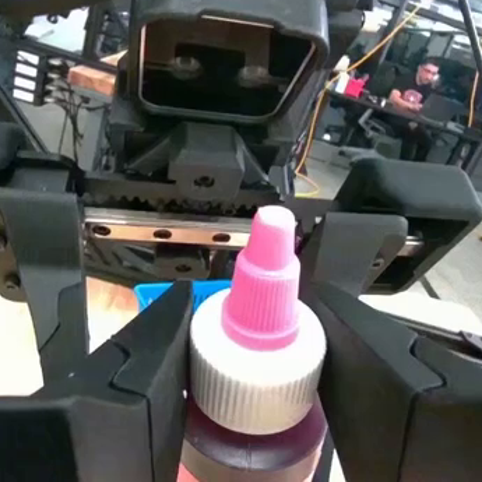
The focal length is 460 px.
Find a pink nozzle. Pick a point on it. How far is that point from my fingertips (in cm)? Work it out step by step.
Where the fingertips would meet: pixel (258, 304), depth ≈ 10.9 cm
Pink nozzle: pixel (260, 319), depth ≈ 8.0 cm
Ahead = object depth - fingertip depth = 8.0 - 10.9 = -2.9 cm
Right of the fingertips ≈ -0.2 cm
Down from the fingertips ≈ -0.2 cm
Straight-line distance = √(ahead² + right² + down²) = √((-2.9)² + (-0.2)² + (-0.2)²) = 2.9 cm
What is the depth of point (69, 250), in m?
0.122
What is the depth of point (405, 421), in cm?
6.2
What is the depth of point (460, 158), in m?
4.131
